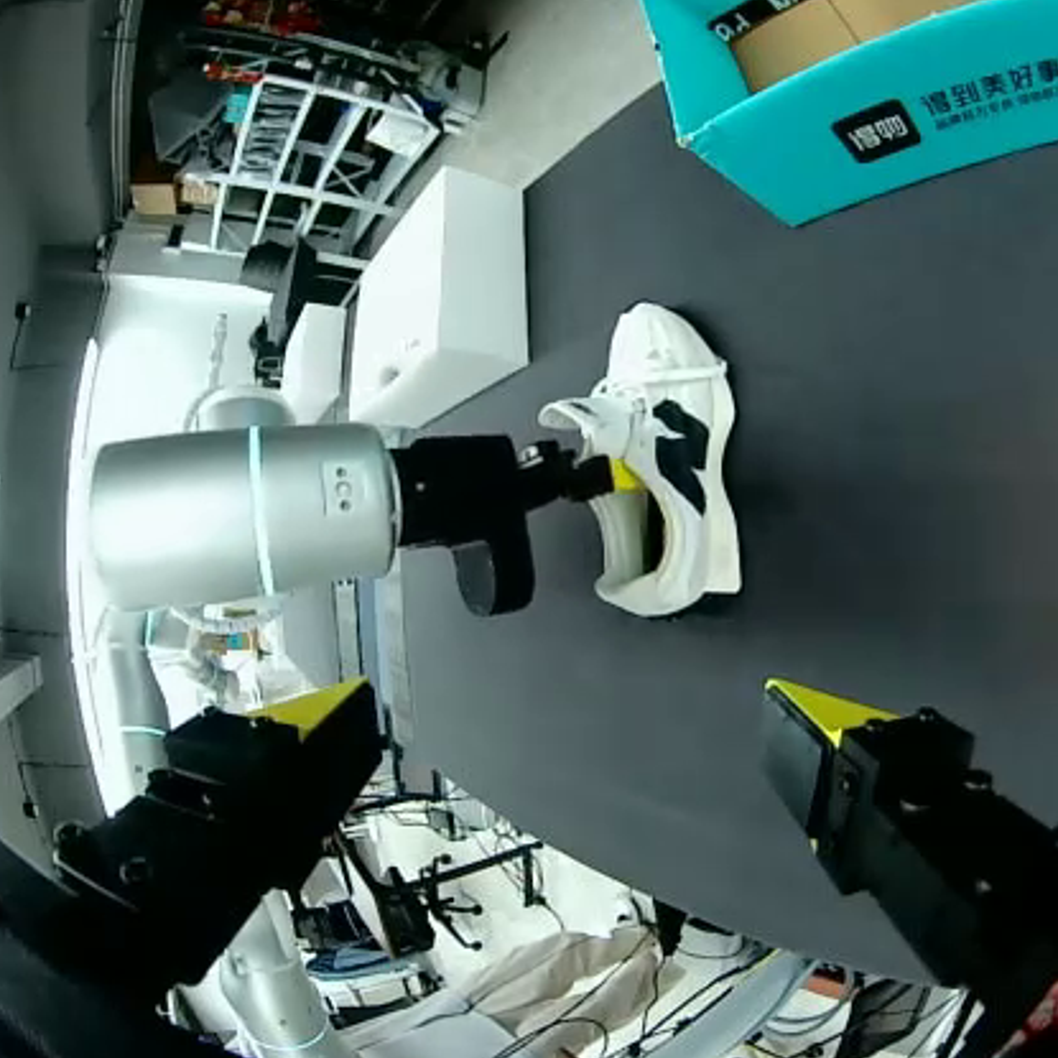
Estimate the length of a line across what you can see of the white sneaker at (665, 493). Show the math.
Physical span ≈ 25.1 cm
Opposite edges: (614, 336), (700, 598)
Span in the image = sqrt((700 - 614)^2 + (598 - 336)^2) = 276 px
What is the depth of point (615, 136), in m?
0.588
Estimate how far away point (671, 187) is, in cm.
51.6
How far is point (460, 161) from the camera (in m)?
2.831
